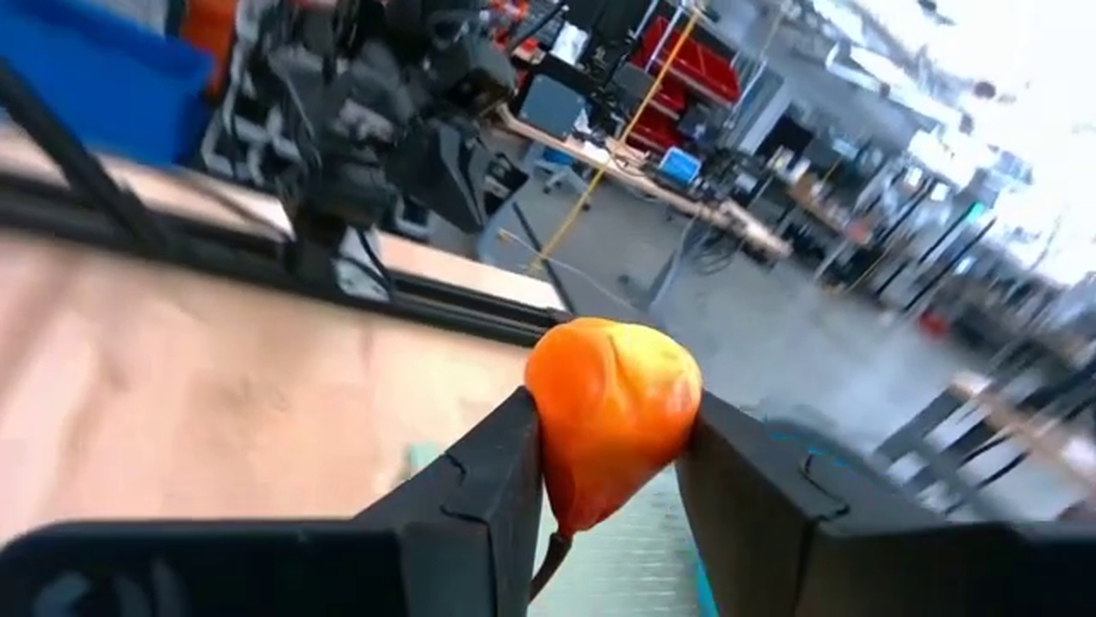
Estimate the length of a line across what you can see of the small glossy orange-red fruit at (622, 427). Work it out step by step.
Real span ≈ 3.0 cm
Endpoints: (601, 319), (635, 491)
Span in the image = √((635 − 601)² + (491 − 319)²) = 175 px
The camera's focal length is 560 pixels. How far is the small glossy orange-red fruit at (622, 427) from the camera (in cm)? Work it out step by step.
Depth = focal length × real span ÷ span in the image = 560 × 3.0 ÷ 175 = 9.6 cm
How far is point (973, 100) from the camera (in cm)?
464.3
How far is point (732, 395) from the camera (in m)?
3.023
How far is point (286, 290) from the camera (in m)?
0.566
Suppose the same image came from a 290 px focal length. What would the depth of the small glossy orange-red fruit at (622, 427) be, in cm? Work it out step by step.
Depth = focal length × real span ÷ span in the image = 290 × 3.0 ÷ 175 = 5.0 cm
